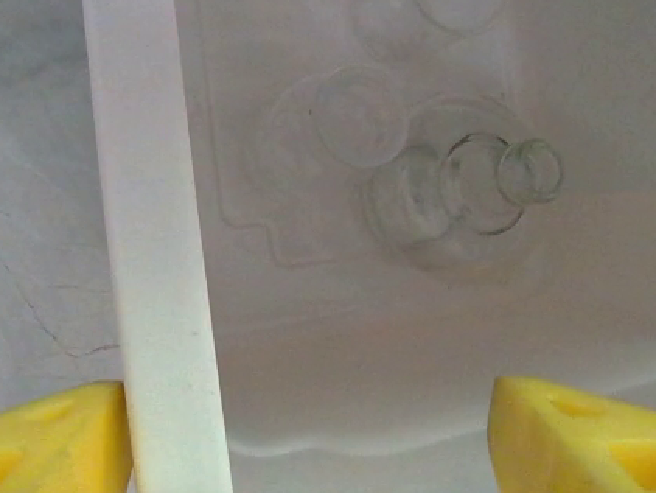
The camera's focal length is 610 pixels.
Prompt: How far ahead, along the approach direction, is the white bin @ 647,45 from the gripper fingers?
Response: ~7.1 in

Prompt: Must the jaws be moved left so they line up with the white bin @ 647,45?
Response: Nope

